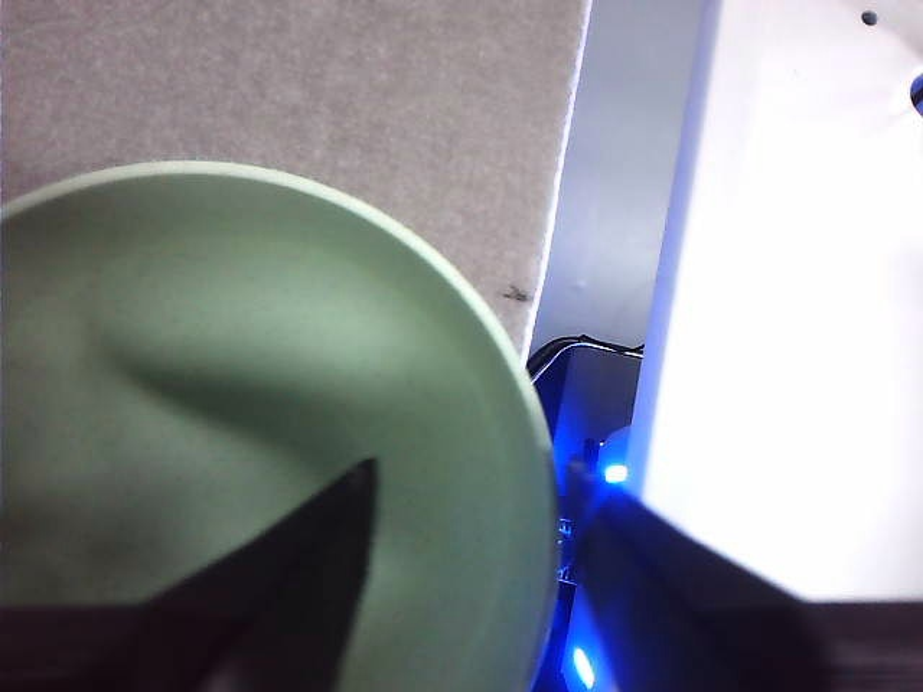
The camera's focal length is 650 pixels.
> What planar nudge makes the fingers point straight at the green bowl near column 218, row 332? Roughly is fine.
Left by 3 in; up by 0 in
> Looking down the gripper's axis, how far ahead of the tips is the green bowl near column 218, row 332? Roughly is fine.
2 in
